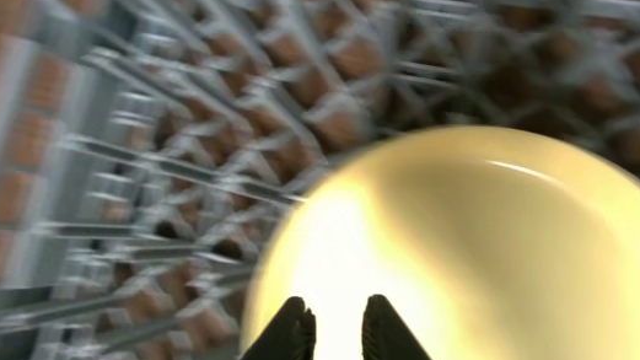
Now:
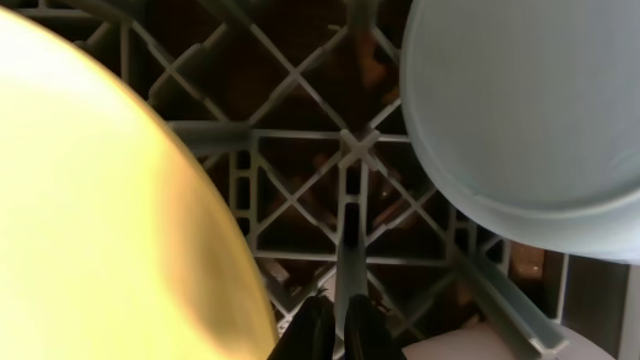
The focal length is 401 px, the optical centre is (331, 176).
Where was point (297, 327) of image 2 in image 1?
on the gripper
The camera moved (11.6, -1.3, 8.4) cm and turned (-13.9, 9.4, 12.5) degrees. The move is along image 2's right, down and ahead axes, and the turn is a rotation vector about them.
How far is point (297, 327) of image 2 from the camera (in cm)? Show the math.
Same point in image 1: it moves with the camera, so can't triangulate
Depth ≈ 7.7 cm
